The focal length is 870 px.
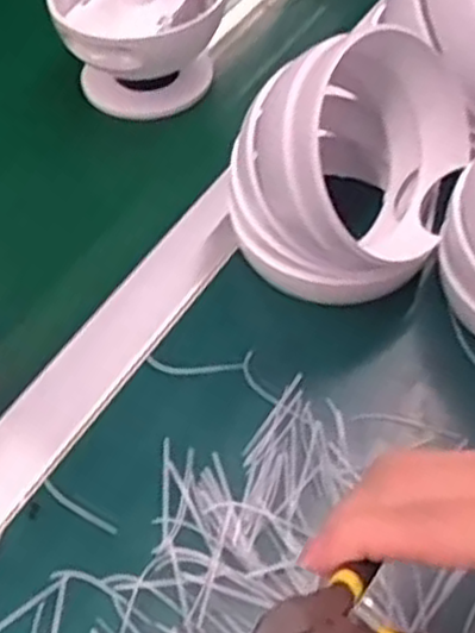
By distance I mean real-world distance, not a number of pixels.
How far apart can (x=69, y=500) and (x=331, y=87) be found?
0.270 meters

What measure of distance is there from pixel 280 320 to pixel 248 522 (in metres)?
0.118

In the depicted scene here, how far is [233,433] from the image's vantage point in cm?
43.4

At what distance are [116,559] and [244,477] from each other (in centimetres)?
7.1

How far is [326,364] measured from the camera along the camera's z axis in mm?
465

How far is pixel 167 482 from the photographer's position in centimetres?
41.6

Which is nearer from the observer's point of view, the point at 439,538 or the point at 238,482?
the point at 439,538

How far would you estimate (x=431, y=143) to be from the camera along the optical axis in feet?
1.587

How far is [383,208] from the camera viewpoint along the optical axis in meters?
0.494

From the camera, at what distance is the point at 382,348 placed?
0.480 m

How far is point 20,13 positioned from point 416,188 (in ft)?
1.506

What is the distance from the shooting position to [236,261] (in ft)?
1.631

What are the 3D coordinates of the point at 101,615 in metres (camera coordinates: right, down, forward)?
(-0.059, 0.128, 0.379)

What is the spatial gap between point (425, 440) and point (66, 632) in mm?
189

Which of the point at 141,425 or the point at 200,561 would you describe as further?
the point at 141,425

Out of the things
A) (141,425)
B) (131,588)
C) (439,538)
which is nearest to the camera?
(439,538)

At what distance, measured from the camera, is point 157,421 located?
0.438 meters

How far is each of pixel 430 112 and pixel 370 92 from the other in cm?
3.7

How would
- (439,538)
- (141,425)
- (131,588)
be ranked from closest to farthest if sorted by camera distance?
1. (439,538)
2. (131,588)
3. (141,425)

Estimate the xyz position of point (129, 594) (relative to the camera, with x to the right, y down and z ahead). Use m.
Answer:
(-0.048, 0.120, 0.384)

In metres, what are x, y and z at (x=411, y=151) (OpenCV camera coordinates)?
(0.098, -0.094, 0.497)

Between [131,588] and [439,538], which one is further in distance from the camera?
[131,588]

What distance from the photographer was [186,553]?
0.395 meters
